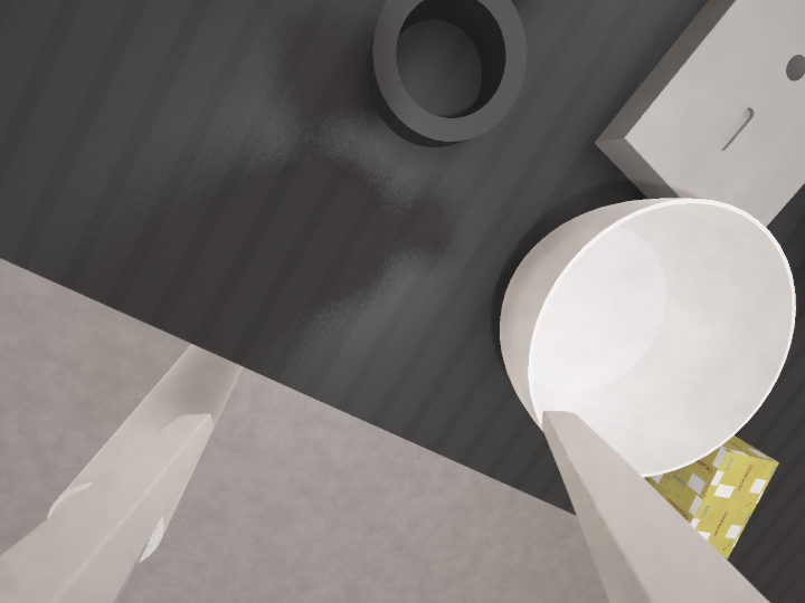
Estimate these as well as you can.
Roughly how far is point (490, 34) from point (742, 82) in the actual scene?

21 cm.

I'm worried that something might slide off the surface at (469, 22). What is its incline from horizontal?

90°.

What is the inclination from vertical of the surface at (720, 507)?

90°.

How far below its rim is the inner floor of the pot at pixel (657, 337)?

10 cm.

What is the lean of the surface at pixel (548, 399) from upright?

25°.

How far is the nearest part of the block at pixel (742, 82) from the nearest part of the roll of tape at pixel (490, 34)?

10 cm.

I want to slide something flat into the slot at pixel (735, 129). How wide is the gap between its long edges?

1 cm.

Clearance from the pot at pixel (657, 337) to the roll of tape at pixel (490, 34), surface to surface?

9 cm.

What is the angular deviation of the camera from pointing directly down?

18°.

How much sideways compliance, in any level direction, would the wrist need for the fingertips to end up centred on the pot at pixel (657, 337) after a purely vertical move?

23 cm.

